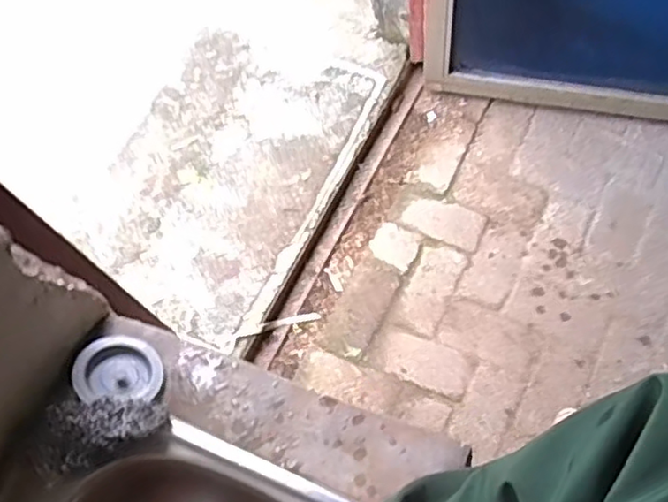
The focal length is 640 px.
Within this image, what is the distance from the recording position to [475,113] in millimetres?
1687

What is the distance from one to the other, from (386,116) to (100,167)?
2.304 ft

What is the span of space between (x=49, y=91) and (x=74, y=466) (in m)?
1.400

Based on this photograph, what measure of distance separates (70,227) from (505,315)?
40.74 inches

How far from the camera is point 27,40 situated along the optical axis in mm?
1981

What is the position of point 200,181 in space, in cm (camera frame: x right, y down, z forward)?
(-30.0, -15.3, 163.7)

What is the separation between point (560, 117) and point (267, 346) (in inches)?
36.90

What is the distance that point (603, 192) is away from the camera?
5.066ft

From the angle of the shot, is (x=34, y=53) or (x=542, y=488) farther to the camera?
(x=34, y=53)

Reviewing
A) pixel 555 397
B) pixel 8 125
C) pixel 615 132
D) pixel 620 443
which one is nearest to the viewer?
pixel 620 443

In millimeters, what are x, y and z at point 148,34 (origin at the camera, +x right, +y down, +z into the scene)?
(-471, -561, 1931)

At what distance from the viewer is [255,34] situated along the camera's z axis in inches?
71.27

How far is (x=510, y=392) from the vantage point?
4.417 ft

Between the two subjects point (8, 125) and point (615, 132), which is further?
point (8, 125)

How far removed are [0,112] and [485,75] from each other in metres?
1.214

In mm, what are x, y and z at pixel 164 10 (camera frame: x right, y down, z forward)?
(-430, -632, 1953)

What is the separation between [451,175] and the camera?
1.616 meters

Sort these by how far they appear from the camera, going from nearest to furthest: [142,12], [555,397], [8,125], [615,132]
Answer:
1. [555,397]
2. [615,132]
3. [8,125]
4. [142,12]

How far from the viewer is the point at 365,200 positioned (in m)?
1.613

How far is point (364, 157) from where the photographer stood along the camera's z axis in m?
1.650

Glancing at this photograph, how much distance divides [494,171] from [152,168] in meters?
0.831

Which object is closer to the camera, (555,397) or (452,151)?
(555,397)

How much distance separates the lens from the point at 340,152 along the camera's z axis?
1.613 meters
